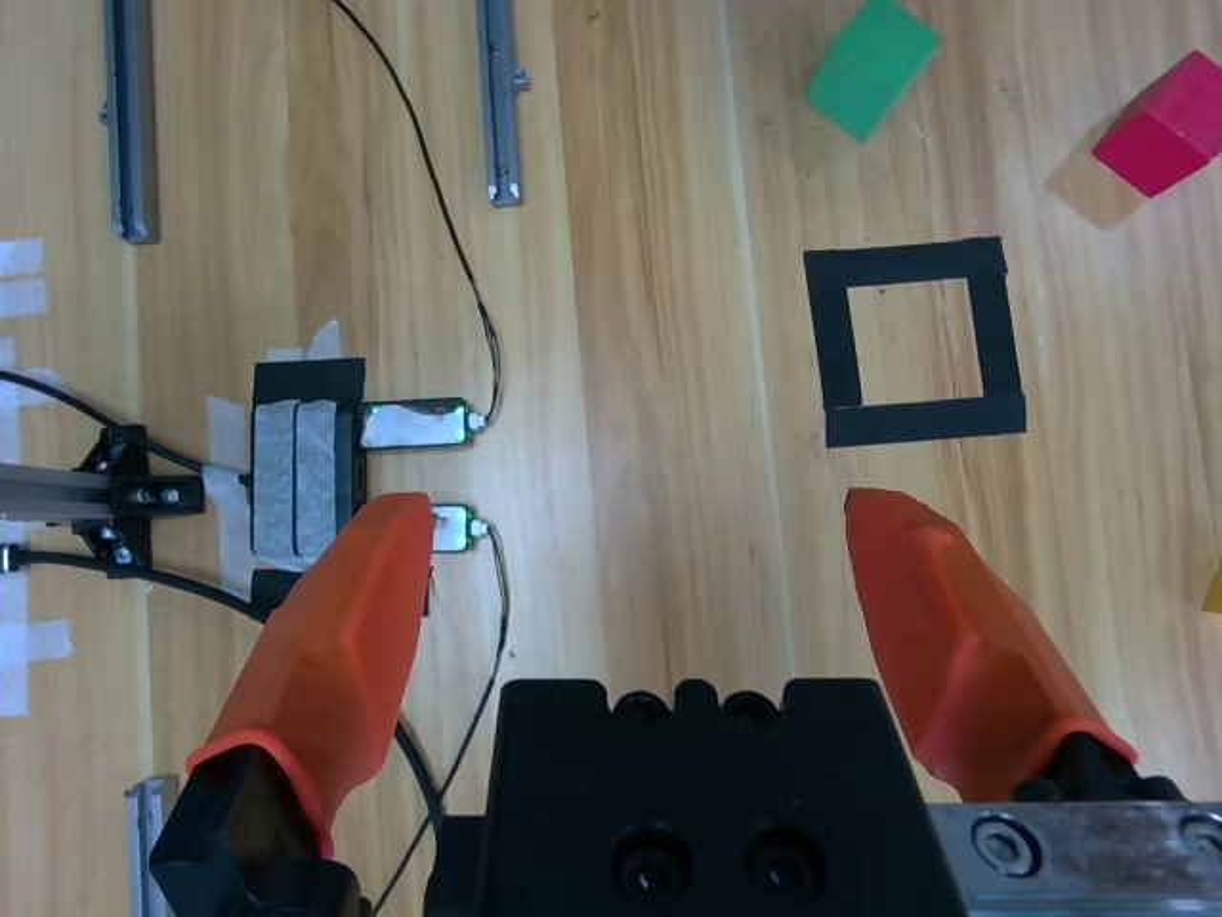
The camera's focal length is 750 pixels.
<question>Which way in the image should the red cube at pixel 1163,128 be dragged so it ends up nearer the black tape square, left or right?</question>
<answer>left</answer>
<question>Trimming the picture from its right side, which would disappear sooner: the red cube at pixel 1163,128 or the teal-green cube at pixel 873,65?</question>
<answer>the red cube</answer>
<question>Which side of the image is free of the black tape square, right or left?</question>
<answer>left</answer>
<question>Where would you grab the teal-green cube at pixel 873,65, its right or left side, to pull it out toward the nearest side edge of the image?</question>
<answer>right</answer>
